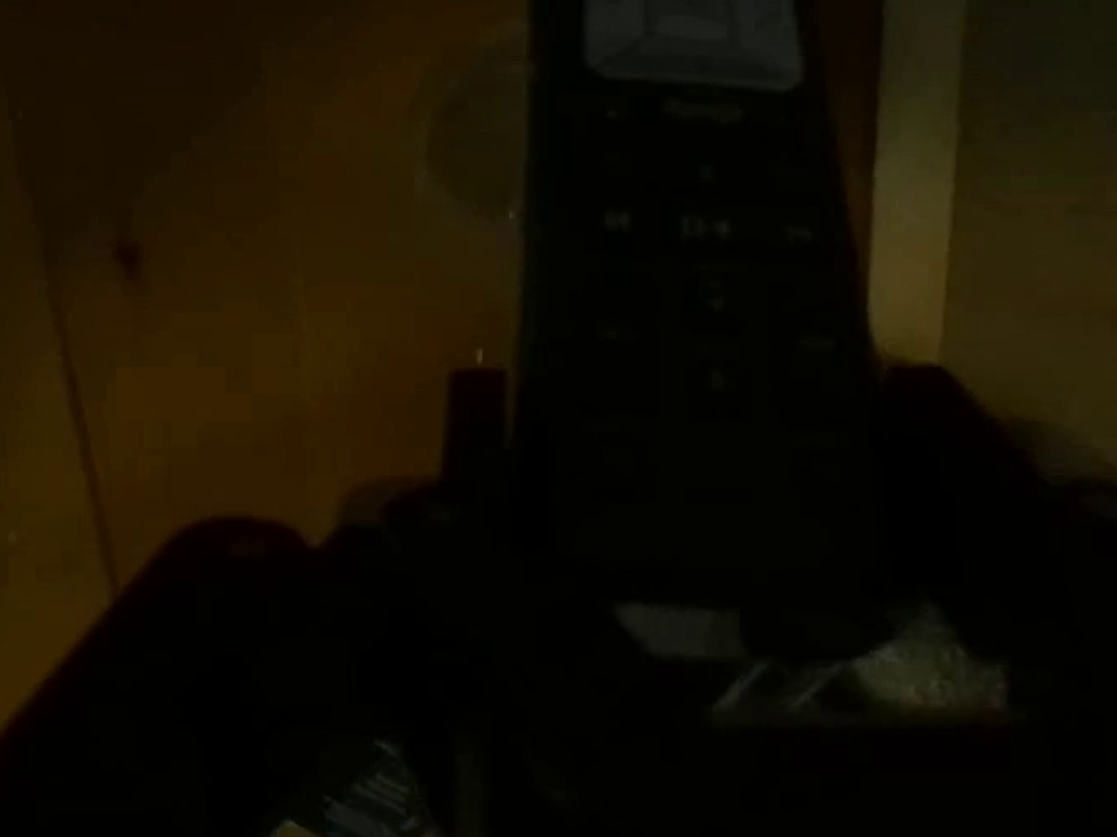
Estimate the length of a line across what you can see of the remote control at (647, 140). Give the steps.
Real size ≈ 4.3 cm
Edges: (530, 140), (833, 140)
Size in pixels = 833 − 530 = 303 px
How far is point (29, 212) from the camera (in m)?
0.382
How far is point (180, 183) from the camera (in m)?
0.395
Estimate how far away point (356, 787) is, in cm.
48.8
